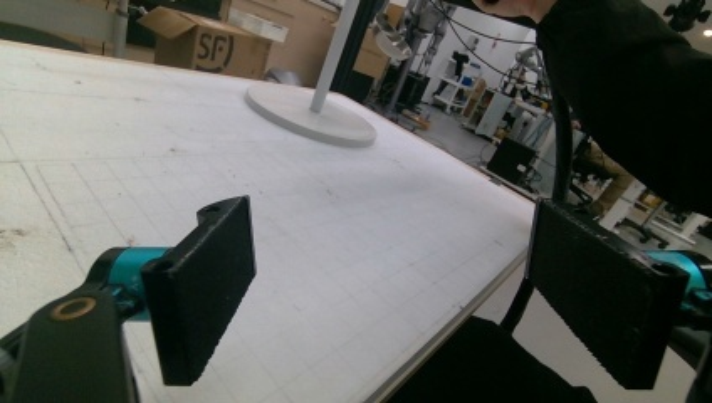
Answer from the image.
(1) How far away from the viewer does the spot at pixel (20, 131) sit?
Solution: 26.4 centimeters
(2) Please report the distance between the lens and the spot at pixel (313, 222).
Solution: 30.1 centimeters
(3) Work out how far the spot at pixel (581, 266) is from the camera's viewpoint.
Solution: 8.7 centimeters
(4) Looking at this photo, what's the depth of the spot at pixel (598, 234)?
Solution: 8.3 centimeters
(5) Estimate the distance from the camera to the spot at pixel (418, 68).
Solution: 373.3 centimeters
(6) Find the distance between the spot at pixel (313, 222) and the spot at pixel (637, 126).
Solution: 32.6 centimeters
(7) Of the spot at pixel (637, 126) and the spot at pixel (131, 257), which one is farther from the camera?
Solution: the spot at pixel (637, 126)
